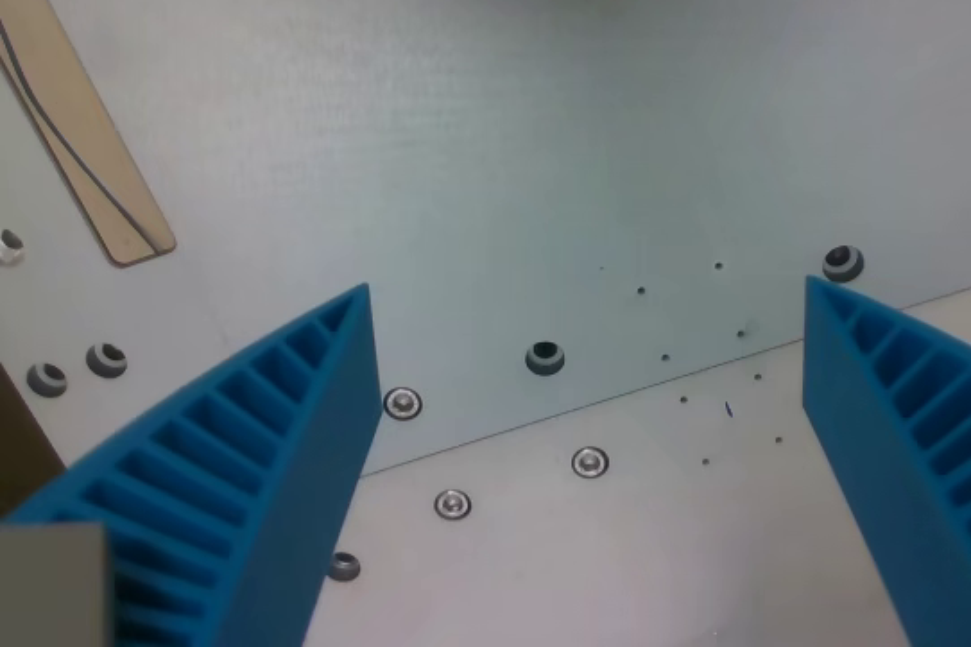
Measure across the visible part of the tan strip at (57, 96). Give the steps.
Actual span ≈ 2.4 cm
Edges: (28, 112), (90, 79)
Span in the image = √((90 - 28)² + (112 - 79)²) = 70 px
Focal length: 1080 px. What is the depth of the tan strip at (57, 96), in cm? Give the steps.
Depth = focal length × actual span / span in the image = 1080 × 2.4 / 70 = 37.0 cm
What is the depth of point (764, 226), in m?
0.388
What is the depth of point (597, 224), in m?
0.387
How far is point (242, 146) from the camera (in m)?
0.371
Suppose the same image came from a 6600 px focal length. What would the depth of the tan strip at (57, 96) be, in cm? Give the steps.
Depth = focal length × actual span / span in the image = 6600 × 2.4 / 70 = 226.3 cm
